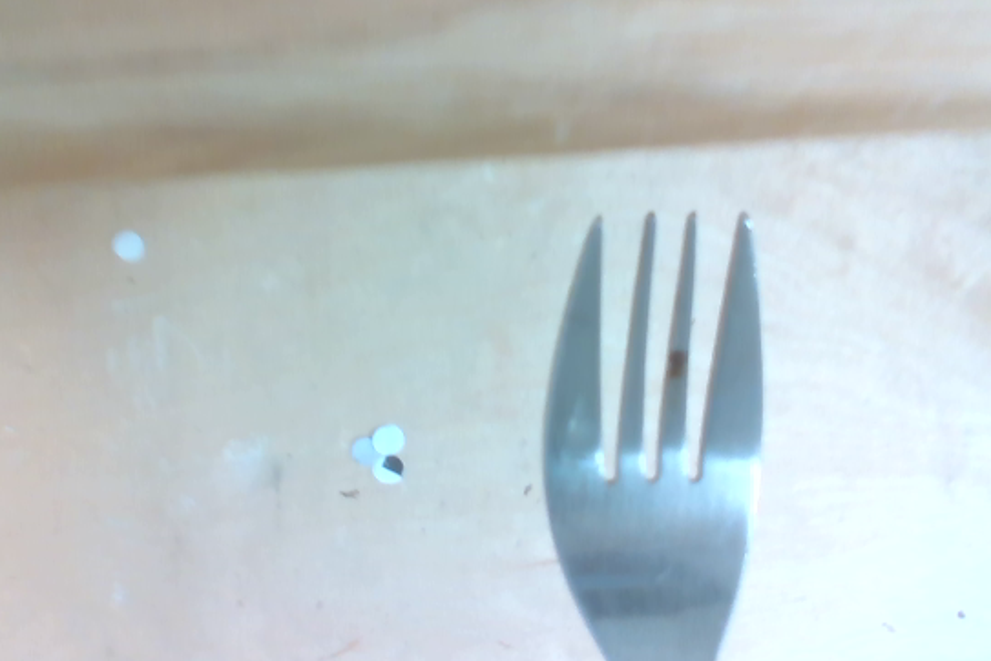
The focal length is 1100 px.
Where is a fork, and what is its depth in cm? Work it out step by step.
Pixel: (652, 550)
Opposite edges: (544, 477), (758, 477)
Size in the image = 758 - 544 = 214 px
Real size ≈ 6.1 cm
Depth = focal length × real size / size in the image = 1100 × 6.1 / 214 = 31.4 cm
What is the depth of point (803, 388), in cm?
32.0
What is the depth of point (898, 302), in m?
0.321
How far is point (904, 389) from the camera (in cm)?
32.0
